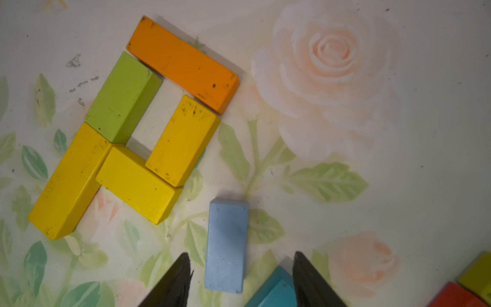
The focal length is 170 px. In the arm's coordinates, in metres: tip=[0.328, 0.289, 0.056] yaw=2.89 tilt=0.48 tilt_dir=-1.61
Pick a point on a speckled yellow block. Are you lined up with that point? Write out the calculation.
Speckled yellow block: at (72, 187)
Going straight down, the gripper lands at: (247, 234)
Gap right in the picture ~ -0.144 m
Gap up in the picture ~ 0.029 m
Picture right, in the arm's axes = (cos(yaw), sin(yaw)) = (cos(2.89), sin(2.89)) = (-0.969, 0.249)
Picture up, in the arm's axes = (-sin(yaw), cos(yaw)) = (-0.249, -0.969)
Move = gap right * picture right + gap up * picture up = -0.144 * (-0.969, 0.249) + 0.029 * (-0.249, -0.969) = (0.132, -0.064) m
Target = tip + move = (0.328, 0.289) + (0.132, -0.064) = (0.460, 0.225) m
Length of the move = sqrt(0.132**2 + (-0.064)**2) = 0.147 m
Lined up (within 0.02 m)? 0.147 >= 0.02, so no
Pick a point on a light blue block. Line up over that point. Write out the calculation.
Light blue block: at (229, 212)
Going straight down, the gripper lands at: (247, 234)
Gap right in the picture ~ -0.013 m
Gap up in the picture ~ 0.014 m
Picture right, in the arm's axes = (cos(yaw), sin(yaw)) = (cos(2.89), sin(2.89)) = (-0.969, 0.249)
Picture up, in the arm's axes = (-sin(yaw), cos(yaw)) = (-0.249, -0.969)
Move = gap right * picture right + gap up * picture up = -0.013 * (-0.969, 0.249) + 0.014 * (-0.249, -0.969) = (0.009, -0.017) m
Target = tip + move = (0.328, 0.289) + (0.009, -0.017) = (0.337, 0.272) m
Length of the move = sqrt(0.009**2 + (-0.017)**2) = 0.019 m
Lined up already (within 0.02 m)? 0.019 < 0.02, so yes
